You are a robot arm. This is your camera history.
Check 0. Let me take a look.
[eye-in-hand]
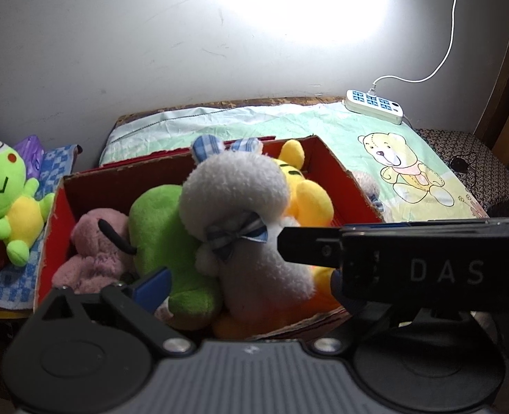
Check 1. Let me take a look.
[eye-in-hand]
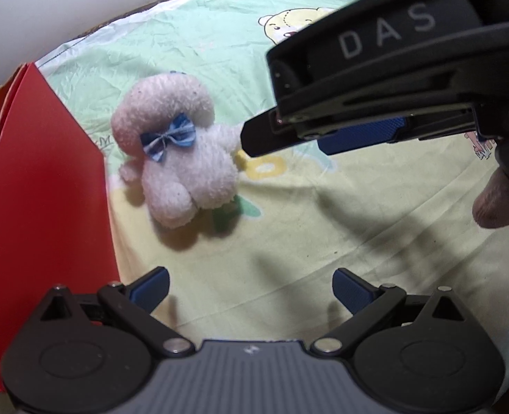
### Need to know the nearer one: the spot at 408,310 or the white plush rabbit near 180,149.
The spot at 408,310

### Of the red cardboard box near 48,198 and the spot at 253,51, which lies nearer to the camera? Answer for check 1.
The red cardboard box near 48,198

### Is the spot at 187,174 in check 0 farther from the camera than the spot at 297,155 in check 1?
Yes

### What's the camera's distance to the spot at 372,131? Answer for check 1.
About 12.7 centimetres

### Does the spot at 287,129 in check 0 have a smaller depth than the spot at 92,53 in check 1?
No

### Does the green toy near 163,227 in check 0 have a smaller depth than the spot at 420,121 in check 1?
No

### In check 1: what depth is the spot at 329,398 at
About 4.1 centimetres

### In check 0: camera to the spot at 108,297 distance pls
About 8.2 centimetres

